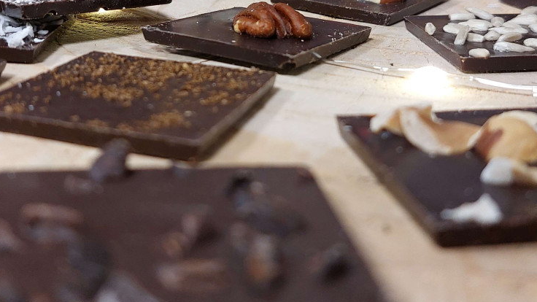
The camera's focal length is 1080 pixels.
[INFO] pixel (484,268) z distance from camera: 141 millimeters
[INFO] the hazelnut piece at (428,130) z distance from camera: 163 millimeters
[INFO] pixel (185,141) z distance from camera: 160 millimeters
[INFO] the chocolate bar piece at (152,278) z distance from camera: 131 millimeters
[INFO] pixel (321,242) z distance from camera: 137 millimeters
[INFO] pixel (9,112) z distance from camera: 168 millimeters
